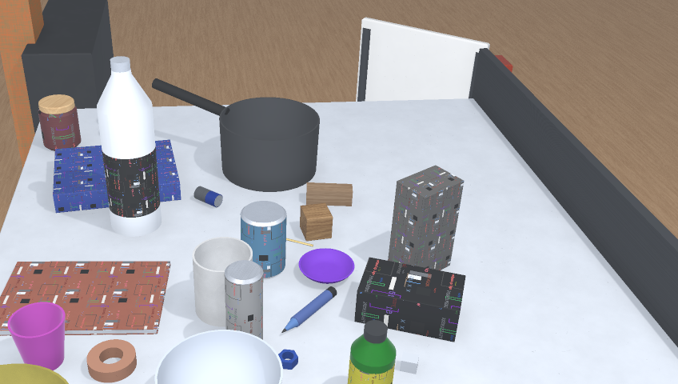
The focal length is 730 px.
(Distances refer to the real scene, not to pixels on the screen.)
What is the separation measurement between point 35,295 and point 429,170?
25.55 inches

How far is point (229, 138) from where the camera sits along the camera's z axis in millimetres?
1413

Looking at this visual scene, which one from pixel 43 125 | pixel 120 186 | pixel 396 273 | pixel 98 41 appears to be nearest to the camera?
pixel 396 273

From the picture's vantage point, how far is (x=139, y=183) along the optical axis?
48.86 inches

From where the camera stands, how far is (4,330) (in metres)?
1.059

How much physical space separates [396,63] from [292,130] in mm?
895

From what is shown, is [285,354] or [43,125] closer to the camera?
[285,354]

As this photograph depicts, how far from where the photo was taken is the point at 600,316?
1.176 meters

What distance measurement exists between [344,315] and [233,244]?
0.205 meters

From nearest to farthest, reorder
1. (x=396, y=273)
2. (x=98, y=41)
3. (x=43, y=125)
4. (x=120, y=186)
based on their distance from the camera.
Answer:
(x=396, y=273) → (x=120, y=186) → (x=43, y=125) → (x=98, y=41)

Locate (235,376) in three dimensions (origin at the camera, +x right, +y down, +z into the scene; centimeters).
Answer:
(-14.2, 25.3, 100.7)

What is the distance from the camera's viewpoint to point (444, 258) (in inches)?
49.08

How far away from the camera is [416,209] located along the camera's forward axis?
1.154 m

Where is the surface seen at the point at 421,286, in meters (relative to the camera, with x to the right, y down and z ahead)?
(0.126, 0.144, 1.116)

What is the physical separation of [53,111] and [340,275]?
0.705m

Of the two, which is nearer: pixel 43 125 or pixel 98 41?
pixel 43 125

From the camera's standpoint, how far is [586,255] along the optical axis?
51.93 inches

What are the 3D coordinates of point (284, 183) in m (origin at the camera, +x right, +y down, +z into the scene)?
(-0.107, -0.016, 1.441)

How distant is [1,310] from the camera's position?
1093 millimetres

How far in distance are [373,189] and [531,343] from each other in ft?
1.597

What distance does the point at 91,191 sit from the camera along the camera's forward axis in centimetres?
133.7

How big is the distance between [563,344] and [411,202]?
12.41 inches
